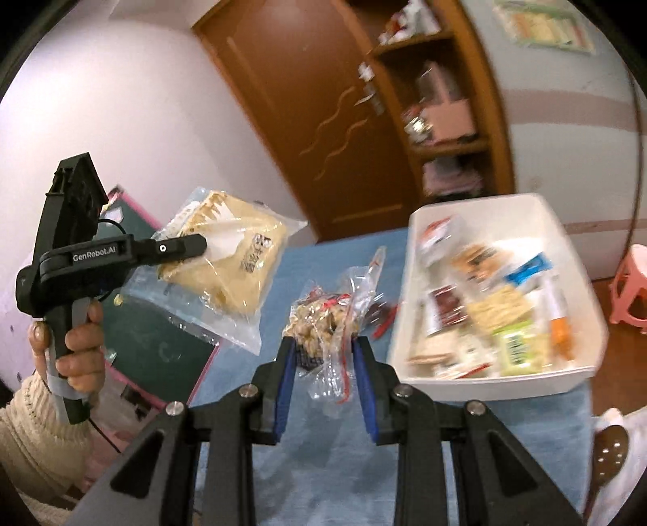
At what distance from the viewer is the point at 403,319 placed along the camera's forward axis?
0.27 metres

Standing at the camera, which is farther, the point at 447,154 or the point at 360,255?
the point at 447,154

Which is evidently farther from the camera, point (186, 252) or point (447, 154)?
point (447, 154)

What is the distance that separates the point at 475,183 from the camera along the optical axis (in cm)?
89.6

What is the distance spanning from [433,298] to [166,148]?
1.24m

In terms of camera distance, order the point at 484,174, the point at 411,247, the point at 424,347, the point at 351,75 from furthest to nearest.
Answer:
the point at 351,75, the point at 484,174, the point at 411,247, the point at 424,347

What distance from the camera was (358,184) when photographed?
1.52 metres

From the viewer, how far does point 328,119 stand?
4.112 ft

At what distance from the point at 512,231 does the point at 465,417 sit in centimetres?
42.9

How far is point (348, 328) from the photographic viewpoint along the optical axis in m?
0.12

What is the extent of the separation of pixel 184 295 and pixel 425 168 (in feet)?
4.44

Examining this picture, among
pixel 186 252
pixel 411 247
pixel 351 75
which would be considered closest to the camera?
pixel 186 252

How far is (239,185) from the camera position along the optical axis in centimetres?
129.6

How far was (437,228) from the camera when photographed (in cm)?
34.5

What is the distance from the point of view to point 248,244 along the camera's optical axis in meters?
0.20

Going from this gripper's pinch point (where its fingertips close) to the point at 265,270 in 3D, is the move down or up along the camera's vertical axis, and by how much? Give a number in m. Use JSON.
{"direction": "up", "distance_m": 0.043}

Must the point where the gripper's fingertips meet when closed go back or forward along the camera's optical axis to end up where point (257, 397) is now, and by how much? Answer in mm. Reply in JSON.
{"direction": "back", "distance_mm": 52}

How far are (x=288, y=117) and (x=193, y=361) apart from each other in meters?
1.43

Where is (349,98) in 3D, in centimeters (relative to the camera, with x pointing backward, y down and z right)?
(-112.1, -101.5, 14.1)

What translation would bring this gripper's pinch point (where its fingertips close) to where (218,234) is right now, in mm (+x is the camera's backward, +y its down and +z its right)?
(-65, -74, -91)

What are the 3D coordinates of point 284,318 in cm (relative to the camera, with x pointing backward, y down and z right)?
(-49.3, 8.2, -8.2)

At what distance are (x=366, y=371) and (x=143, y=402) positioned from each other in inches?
31.15

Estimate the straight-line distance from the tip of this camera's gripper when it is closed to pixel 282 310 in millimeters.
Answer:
397

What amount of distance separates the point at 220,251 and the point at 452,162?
48.91 inches

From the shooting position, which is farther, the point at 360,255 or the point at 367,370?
the point at 360,255

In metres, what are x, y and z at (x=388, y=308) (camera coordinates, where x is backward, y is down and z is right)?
(-0.377, 0.046, 0.101)

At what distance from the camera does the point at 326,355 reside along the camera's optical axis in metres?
0.12
